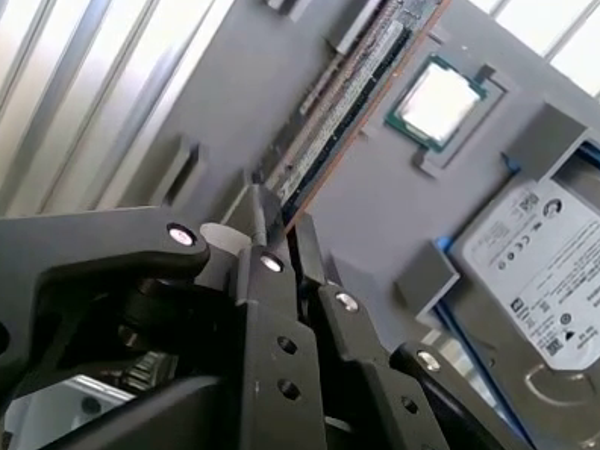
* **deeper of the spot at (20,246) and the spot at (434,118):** The spot at (434,118)
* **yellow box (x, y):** No yellow box visible
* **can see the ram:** True
